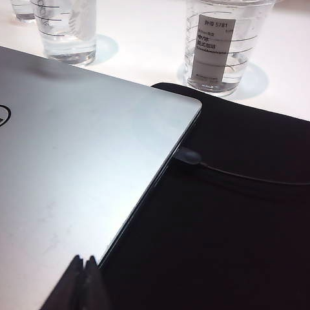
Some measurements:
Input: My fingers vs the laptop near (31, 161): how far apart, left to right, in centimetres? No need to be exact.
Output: 5 cm left
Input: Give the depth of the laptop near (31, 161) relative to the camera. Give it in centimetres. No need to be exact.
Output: 22 cm
